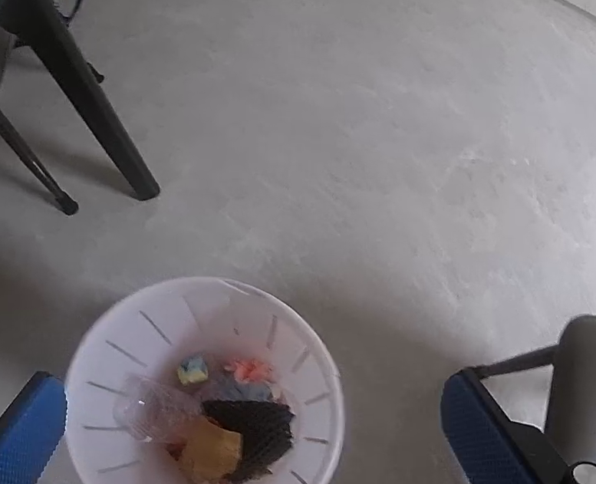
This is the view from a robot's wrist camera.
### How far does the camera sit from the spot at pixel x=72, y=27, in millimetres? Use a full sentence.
The spot at pixel x=72, y=27 appears at a camera distance of 1300 millimetres.

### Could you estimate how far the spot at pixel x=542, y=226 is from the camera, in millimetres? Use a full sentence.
From the lens, the spot at pixel x=542, y=226 is about 1064 millimetres away.

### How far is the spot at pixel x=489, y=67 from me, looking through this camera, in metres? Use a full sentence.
Looking through the camera, the spot at pixel x=489, y=67 is about 1.275 metres away.

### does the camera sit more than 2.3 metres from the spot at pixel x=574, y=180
nope

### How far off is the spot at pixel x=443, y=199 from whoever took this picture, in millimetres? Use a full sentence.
The z-distance from the camera to the spot at pixel x=443, y=199 is 1081 millimetres.

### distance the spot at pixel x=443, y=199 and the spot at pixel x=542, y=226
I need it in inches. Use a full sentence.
The vector from the spot at pixel x=443, y=199 to the spot at pixel x=542, y=226 has a length of 10.7 inches.

